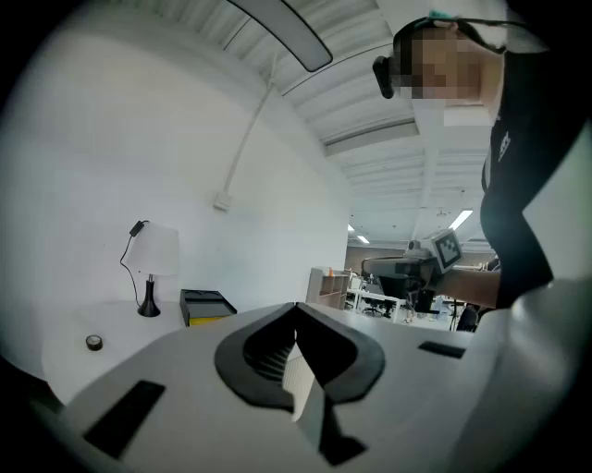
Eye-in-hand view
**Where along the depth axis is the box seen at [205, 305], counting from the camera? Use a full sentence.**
The range from the camera to the box seen at [205, 305] is 0.53m.

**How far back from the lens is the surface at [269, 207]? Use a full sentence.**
The camera depth at the surface at [269, 207] is 1.02m.

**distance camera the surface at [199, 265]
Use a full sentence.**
The range from the camera to the surface at [199, 265] is 0.66m.

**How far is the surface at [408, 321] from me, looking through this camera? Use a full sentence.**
Judging by eye, the surface at [408, 321] is 2.95m from the camera.

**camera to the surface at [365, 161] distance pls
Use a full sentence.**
The distance from the camera to the surface at [365, 161] comes out to 1.81m.

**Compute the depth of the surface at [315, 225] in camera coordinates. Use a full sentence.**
Relative to the camera, the surface at [315, 225] sits at a depth of 1.52m.

